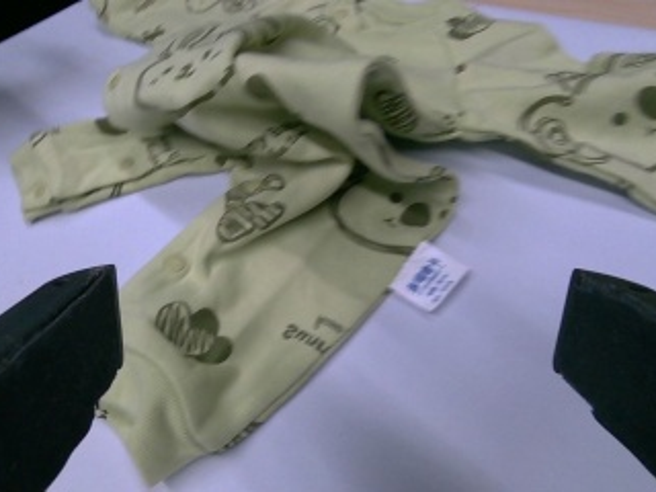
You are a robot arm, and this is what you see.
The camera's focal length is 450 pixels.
Query: Less than 15 centimeters from the camera: is that where pixel (646,95) is?
Result: no
Query: Less than 40 centimeters from the camera: is that where pixel (540,206) is?
Result: yes
Query: Less than 90 centimeters from the camera: is that where pixel (50,78) is?
Result: yes
Query: Less than 40 centimeters from the camera: is that where pixel (146,314) is?
Result: yes
